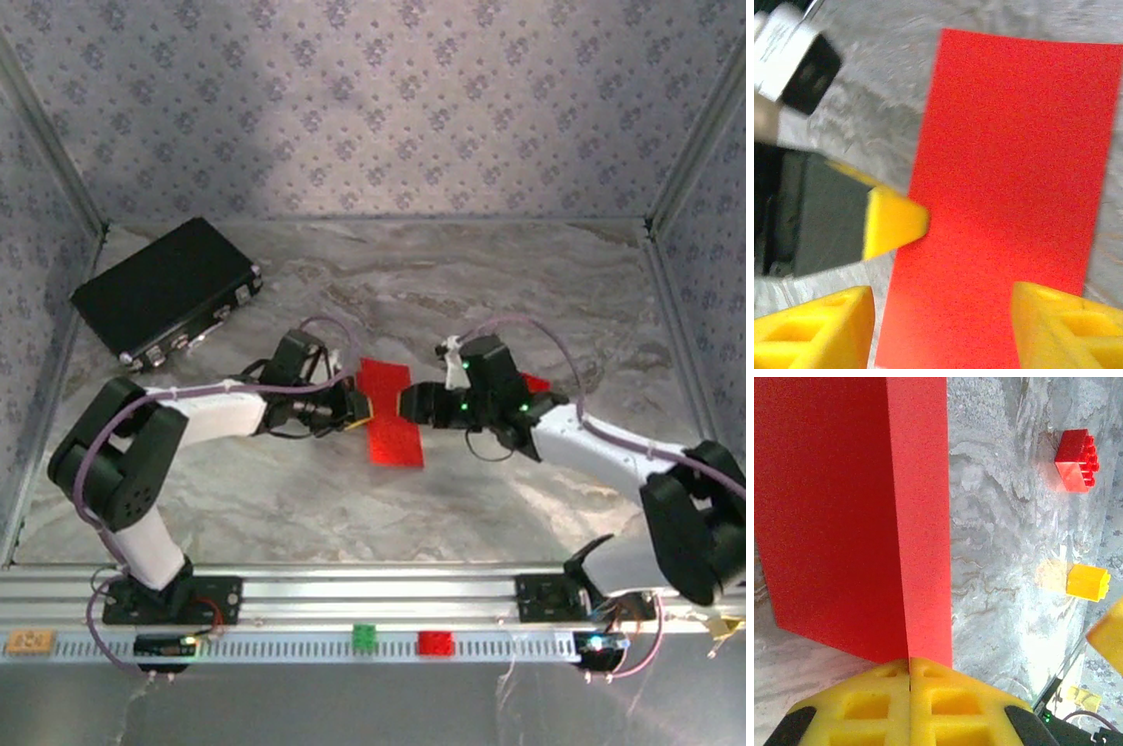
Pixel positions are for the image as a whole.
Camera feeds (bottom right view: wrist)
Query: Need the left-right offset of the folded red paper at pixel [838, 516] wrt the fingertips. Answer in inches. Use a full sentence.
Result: The arm's lateral step to align the jaws with the folded red paper at pixel [838, 516] is 0.7 in to the left.
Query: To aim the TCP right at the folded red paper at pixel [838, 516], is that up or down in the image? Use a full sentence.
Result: To aim directly at the folded red paper at pixel [838, 516], the end effector must shift, in its own camera frame, up.
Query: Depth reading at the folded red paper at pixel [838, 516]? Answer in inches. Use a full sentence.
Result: The picture puts the folded red paper at pixel [838, 516] at a depth of 2.9 in.
